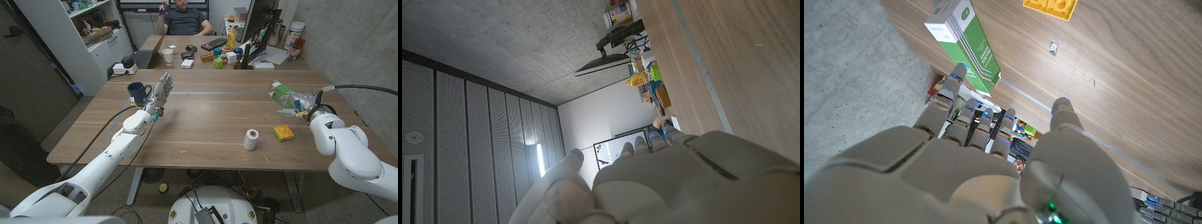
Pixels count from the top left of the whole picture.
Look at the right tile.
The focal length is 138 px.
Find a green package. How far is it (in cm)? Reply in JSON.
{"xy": [962, 37], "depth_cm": 26.4}
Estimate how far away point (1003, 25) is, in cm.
26.8
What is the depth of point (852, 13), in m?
0.374
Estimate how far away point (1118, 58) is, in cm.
21.5
